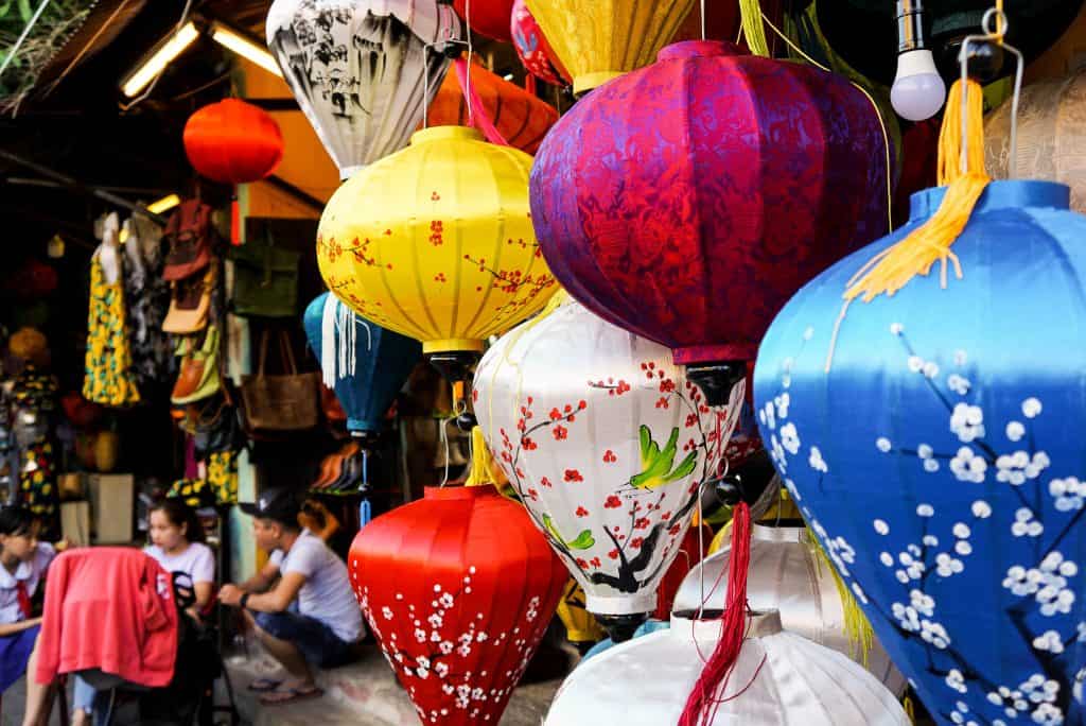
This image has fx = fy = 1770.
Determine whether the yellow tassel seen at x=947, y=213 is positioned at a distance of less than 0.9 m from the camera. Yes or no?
no

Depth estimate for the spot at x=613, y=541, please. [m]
2.17

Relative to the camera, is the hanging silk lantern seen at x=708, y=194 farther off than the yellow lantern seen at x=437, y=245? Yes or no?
no

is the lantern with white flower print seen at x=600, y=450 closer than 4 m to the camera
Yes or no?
yes

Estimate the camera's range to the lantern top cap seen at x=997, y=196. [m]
1.54

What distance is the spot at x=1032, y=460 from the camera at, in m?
1.44

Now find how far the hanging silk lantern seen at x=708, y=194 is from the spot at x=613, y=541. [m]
0.54

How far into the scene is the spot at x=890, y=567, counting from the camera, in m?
1.53

